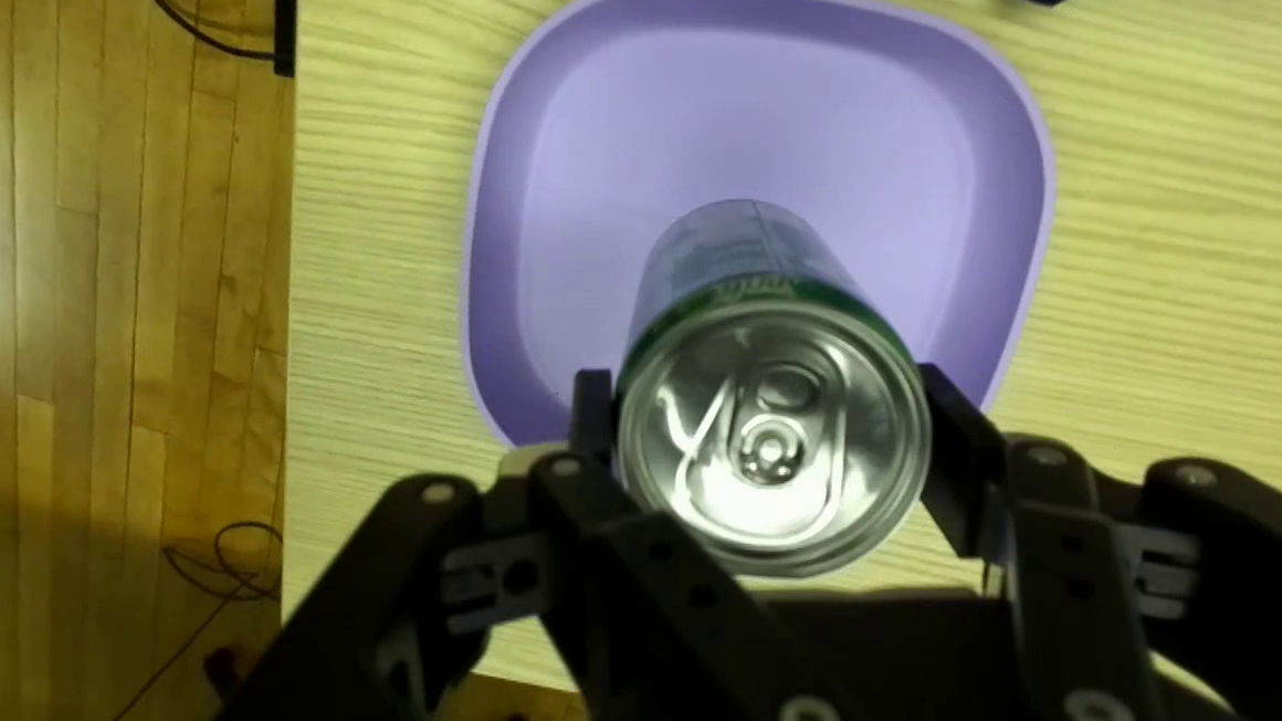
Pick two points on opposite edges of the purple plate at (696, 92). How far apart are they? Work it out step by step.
Actual span ~ 18.3 cm
Edge pixels: (467, 220), (1052, 173)
Span in pixels = sqrt((1052 - 467)**2 + (220 - 173)**2) = 587 px
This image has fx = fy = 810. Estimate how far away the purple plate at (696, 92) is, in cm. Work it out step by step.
Depth = focal length * actual span / span in pixels = 810 * 18.3 / 587 = 25.3 cm
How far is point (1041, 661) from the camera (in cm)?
7.3
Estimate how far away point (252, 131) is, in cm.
104.4
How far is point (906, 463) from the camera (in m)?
0.14
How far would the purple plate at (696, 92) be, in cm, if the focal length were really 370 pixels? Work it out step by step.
Depth = focal length * actual span / span in pixels = 370 * 18.3 / 587 = 11.5 cm
